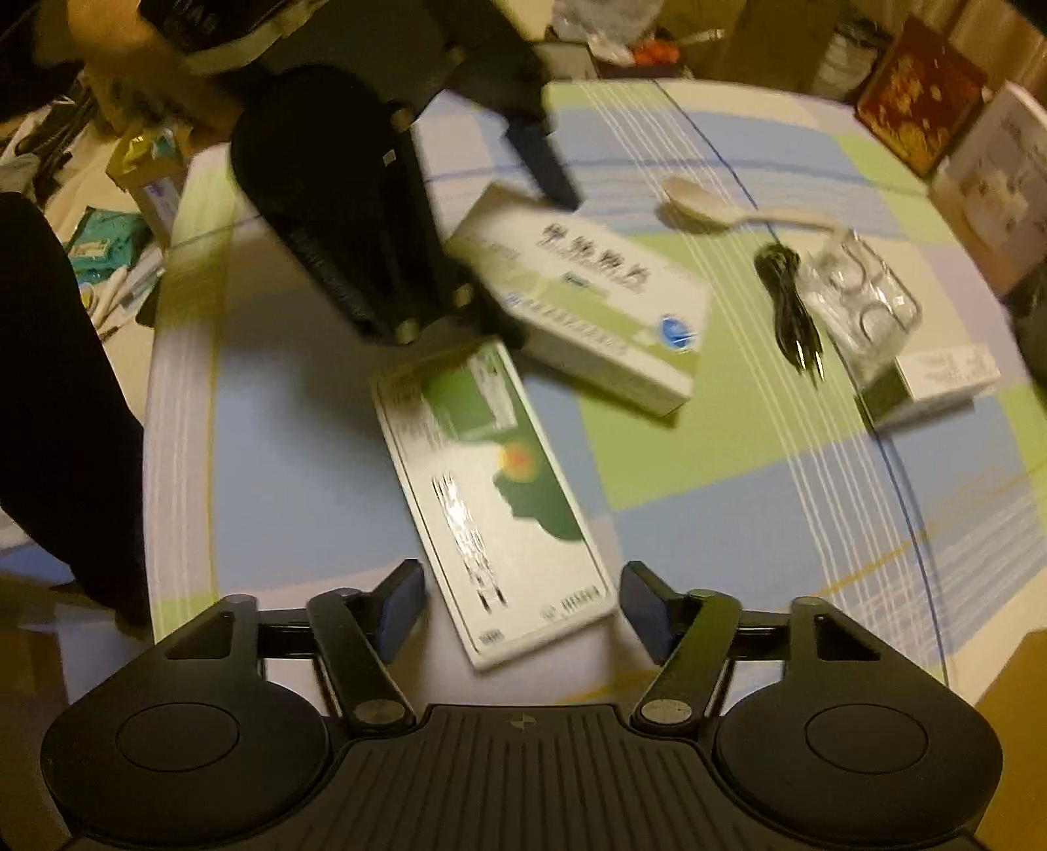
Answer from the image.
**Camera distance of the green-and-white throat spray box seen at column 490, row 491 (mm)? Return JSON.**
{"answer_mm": 170}

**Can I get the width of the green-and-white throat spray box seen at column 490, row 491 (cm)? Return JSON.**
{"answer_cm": 5.4}

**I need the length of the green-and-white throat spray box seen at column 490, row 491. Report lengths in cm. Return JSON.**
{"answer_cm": 11.2}

